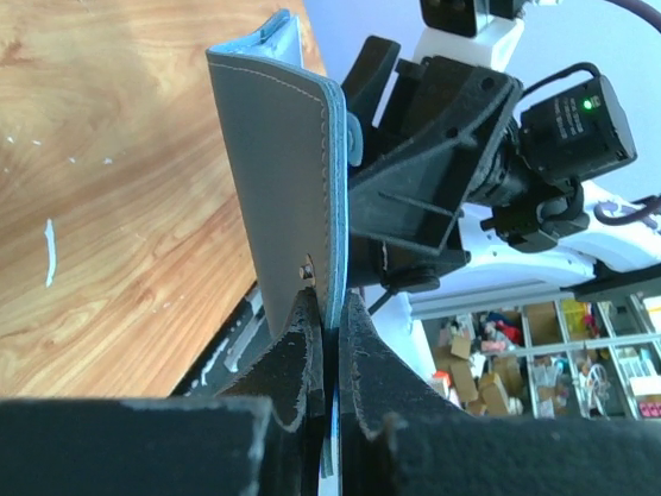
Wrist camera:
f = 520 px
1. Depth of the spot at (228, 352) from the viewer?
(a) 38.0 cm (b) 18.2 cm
(a) 38.0 cm
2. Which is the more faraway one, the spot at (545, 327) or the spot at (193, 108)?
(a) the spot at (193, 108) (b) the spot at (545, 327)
(b) the spot at (545, 327)
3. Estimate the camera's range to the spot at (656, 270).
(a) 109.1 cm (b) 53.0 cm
(b) 53.0 cm
